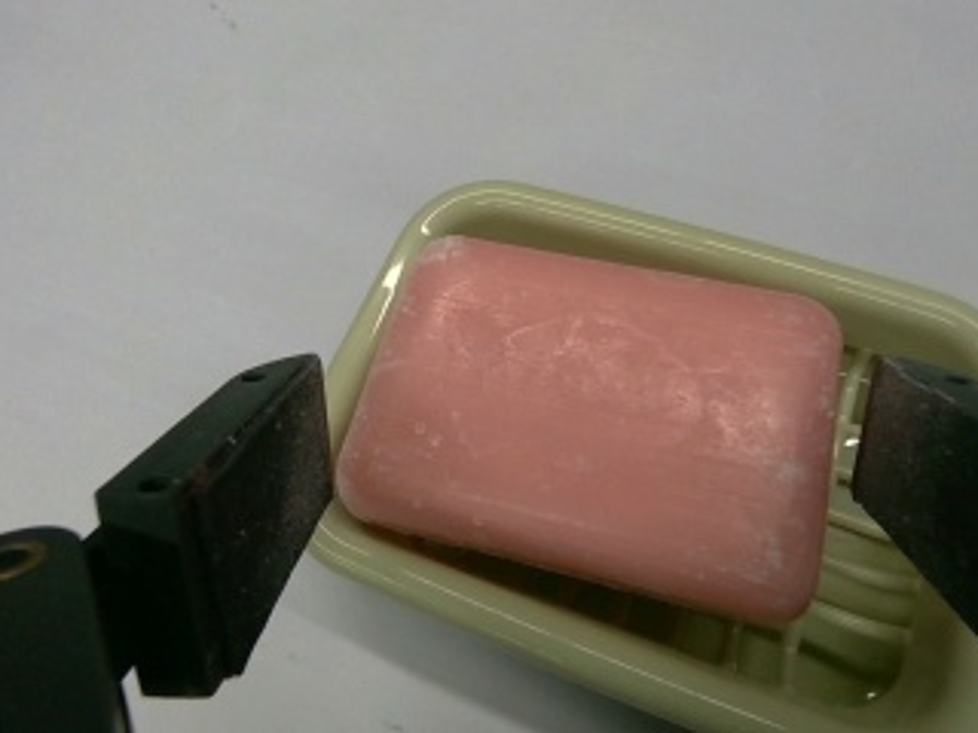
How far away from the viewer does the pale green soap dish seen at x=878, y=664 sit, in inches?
About 4 inches from the camera.
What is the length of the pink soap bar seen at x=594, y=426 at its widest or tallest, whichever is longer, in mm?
I'd put the pink soap bar seen at x=594, y=426 at 75 millimeters.
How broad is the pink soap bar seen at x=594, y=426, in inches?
Around 2 inches, I'd say.
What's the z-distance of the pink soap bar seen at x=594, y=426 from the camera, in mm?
That's 104 millimeters.
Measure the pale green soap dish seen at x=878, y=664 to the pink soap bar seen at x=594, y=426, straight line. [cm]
approx 7 centimeters
